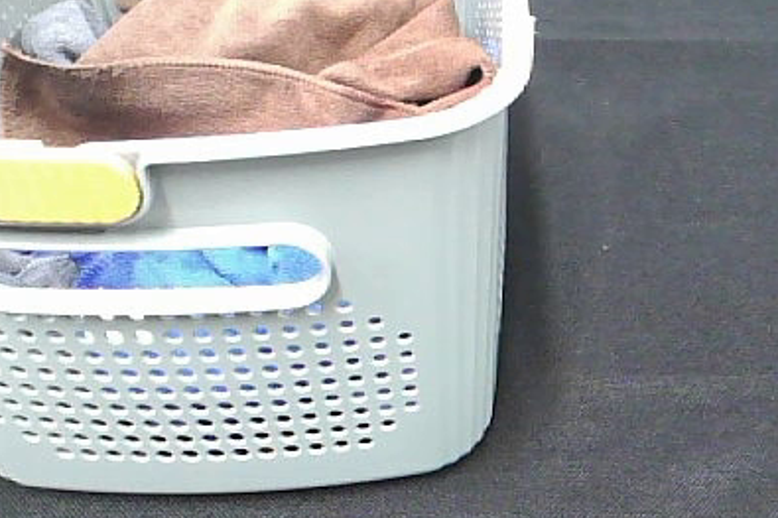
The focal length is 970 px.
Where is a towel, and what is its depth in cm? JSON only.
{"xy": [221, 54], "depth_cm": 47.7}
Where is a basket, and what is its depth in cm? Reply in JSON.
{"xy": [343, 377], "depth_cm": 37.2}
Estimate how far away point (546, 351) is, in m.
0.495
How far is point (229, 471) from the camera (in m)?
0.410
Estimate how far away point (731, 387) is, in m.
0.482
